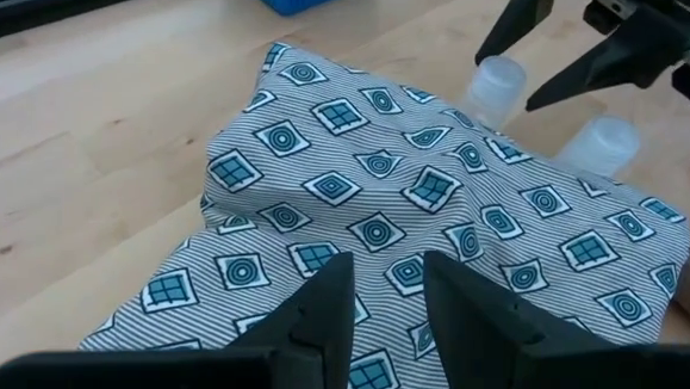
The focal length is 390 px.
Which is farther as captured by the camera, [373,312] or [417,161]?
[417,161]

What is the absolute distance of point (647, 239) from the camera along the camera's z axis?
17.1 cm

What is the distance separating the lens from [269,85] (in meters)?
0.19

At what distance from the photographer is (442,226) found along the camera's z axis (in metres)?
0.15

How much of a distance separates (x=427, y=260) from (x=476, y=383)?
3.4 cm

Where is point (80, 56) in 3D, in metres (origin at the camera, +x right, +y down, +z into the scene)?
(-0.195, -0.102, 0.287)

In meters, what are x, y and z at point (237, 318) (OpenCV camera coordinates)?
(-0.040, 0.046, 0.144)

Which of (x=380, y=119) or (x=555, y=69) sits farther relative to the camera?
(x=555, y=69)

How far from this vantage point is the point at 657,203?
189 millimetres

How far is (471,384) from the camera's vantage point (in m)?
0.07

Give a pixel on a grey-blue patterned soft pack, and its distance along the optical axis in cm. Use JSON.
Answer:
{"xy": [399, 204], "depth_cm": 16.2}

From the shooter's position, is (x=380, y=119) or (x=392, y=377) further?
(x=380, y=119)

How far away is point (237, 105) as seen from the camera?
0.28 meters

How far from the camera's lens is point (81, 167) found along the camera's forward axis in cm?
23.6

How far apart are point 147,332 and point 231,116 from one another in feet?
0.55

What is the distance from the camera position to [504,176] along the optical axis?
0.572ft

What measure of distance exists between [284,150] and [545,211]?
12.2 cm

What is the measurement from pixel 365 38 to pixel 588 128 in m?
0.20
